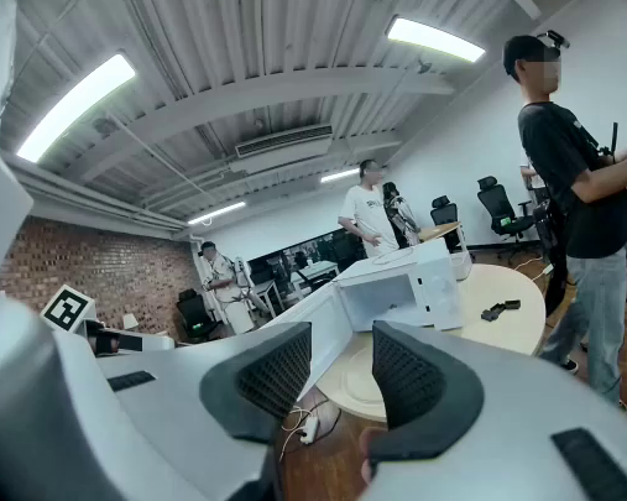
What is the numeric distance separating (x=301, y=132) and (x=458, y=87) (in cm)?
258.2

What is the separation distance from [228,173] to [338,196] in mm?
2870

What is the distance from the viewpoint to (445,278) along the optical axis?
0.463 metres

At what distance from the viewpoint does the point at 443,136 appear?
2.453 meters

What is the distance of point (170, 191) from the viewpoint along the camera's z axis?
263.5cm

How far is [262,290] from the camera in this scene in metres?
3.281

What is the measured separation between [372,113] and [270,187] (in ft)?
9.735

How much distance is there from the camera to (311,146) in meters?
2.701

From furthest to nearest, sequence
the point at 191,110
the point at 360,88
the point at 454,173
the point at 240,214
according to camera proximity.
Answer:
the point at 240,214 > the point at 454,173 > the point at 360,88 > the point at 191,110

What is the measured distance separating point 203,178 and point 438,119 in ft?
13.626

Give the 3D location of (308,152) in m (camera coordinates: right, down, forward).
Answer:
(-0.116, -1.640, 2.906)

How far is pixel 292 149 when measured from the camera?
8.619 feet

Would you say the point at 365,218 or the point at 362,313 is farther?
the point at 365,218

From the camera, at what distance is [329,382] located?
0.531 meters

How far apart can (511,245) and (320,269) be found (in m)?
3.189

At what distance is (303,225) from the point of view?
4866 mm

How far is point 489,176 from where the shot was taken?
1884mm

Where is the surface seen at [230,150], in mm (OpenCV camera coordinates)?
(-1379, -1573, 2689)

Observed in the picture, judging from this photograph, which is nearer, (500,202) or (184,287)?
(500,202)

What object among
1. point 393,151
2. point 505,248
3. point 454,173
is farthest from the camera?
point 393,151

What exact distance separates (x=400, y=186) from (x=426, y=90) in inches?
101.10

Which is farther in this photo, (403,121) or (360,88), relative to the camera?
(403,121)

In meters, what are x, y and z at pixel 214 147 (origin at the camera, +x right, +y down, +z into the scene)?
(-1.541, -1.502, 2.464)
